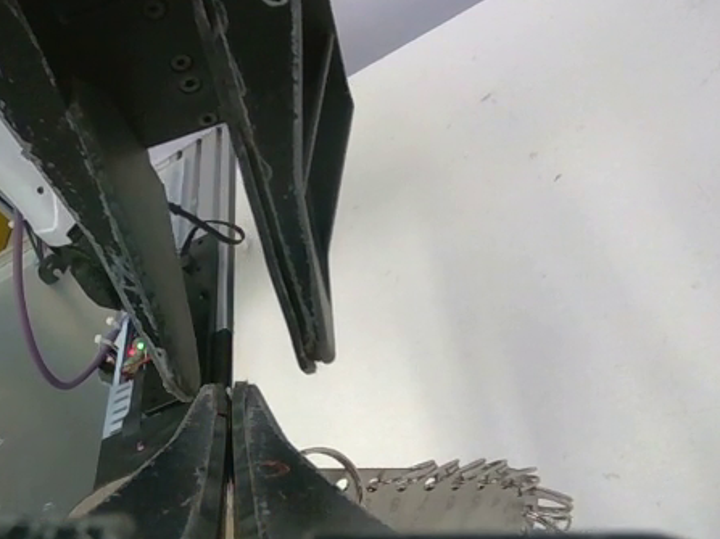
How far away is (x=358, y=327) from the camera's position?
0.514 m

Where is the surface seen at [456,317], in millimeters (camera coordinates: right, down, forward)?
(62, 33, 477)

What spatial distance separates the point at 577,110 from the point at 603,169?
0.239 feet

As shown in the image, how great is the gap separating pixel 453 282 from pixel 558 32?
0.868ft

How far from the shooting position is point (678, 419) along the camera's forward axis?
1.214ft

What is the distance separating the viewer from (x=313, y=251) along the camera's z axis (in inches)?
6.13

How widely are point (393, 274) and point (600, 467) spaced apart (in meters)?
0.212

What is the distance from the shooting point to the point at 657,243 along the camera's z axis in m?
0.446

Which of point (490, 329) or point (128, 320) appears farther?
point (128, 320)

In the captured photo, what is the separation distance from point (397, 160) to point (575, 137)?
0.150 meters

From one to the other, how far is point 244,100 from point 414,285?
38.4cm

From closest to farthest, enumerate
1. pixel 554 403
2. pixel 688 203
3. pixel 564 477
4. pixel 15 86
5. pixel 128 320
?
pixel 15 86 → pixel 564 477 → pixel 554 403 → pixel 688 203 → pixel 128 320

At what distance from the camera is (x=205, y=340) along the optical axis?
1.918ft

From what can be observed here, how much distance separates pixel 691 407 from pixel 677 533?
6.6cm

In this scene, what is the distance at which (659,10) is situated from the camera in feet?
1.933

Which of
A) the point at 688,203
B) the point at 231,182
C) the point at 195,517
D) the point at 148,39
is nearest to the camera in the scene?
the point at 195,517

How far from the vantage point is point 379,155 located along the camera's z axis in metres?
0.643

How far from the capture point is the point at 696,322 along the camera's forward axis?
0.401 meters

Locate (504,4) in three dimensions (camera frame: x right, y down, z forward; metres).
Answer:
(0.132, -0.249, 0.706)

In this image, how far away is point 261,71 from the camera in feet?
0.454

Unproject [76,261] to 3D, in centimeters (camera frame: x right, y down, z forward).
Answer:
(-24.2, -0.8, 56.5)

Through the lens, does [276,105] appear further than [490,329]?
No

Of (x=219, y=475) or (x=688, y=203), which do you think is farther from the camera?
(x=688, y=203)
